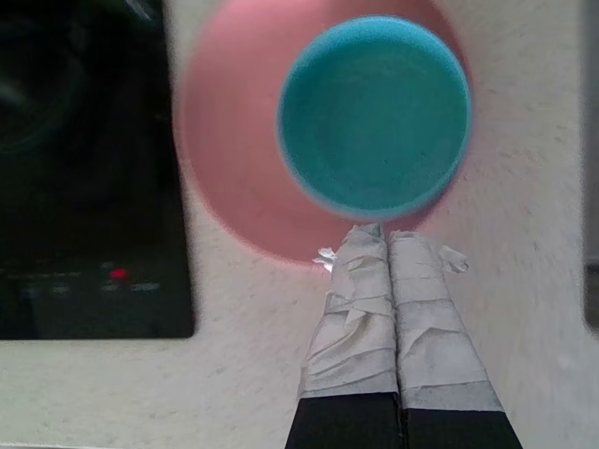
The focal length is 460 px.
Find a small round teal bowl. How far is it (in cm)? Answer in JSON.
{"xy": [375, 100], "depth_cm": 30.4}
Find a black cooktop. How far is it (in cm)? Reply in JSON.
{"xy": [35, 249], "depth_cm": 38.0}
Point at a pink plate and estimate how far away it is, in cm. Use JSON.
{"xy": [259, 32], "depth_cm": 31.3}
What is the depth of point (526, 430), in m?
0.333
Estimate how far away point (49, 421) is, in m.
0.414
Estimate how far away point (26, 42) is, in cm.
34.9
